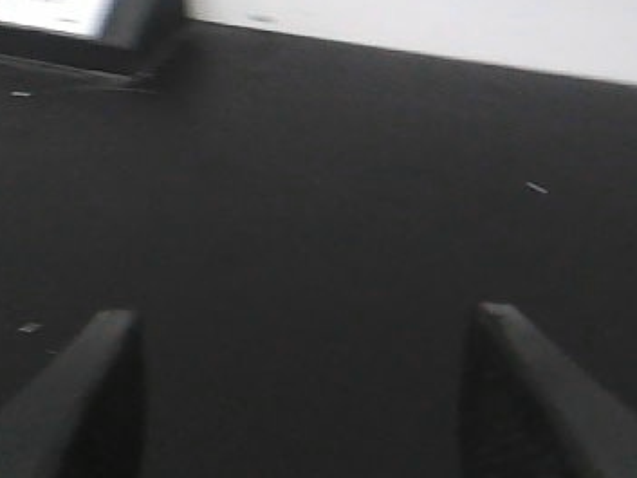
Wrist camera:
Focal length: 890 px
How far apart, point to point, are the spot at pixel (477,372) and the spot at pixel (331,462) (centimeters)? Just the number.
29.2
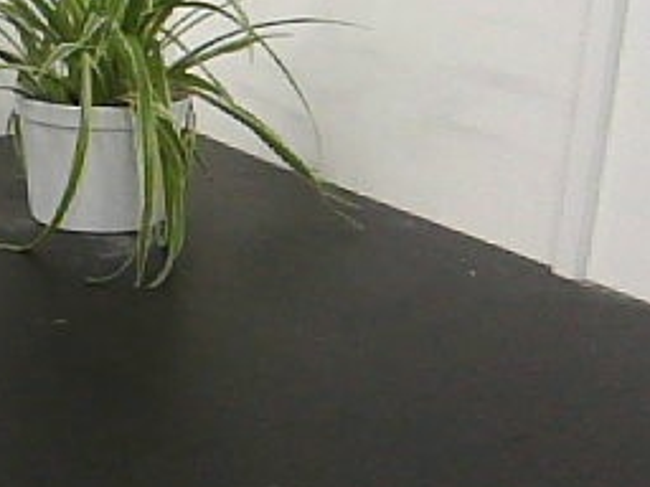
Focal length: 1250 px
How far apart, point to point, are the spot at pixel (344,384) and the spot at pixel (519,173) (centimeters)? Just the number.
39.5
